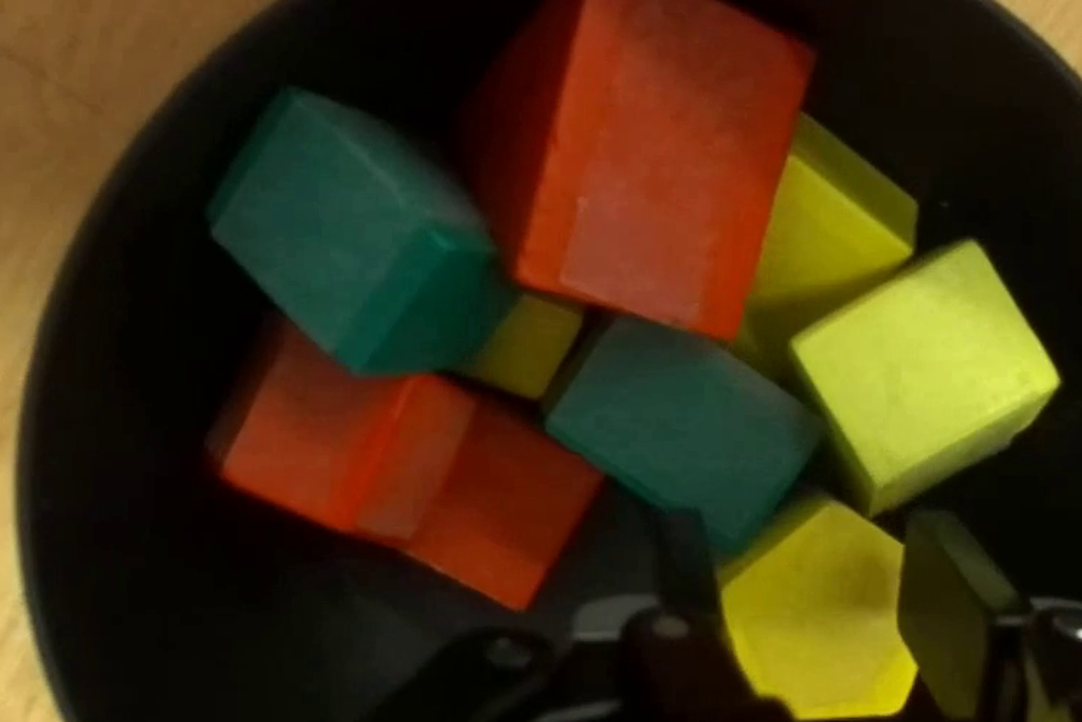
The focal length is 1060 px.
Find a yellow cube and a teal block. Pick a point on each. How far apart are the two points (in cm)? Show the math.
Yellow cube: at (927, 369), depth ≈ 16.4 cm
Teal block: at (345, 218), depth ≈ 14.1 cm
Gap across the image ≈ 8.6 cm
Depth gap = 16.4 − 14.1 = 2.3 cm
Straight-line distance = √(gap across the image² + depth gap²) = √(8.6² + 2.3²) = 8.9 cm
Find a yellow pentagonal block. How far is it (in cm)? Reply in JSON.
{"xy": [811, 582], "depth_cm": 17.3}
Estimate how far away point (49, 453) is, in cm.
14.5
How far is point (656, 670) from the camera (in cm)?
11.5
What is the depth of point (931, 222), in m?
0.176
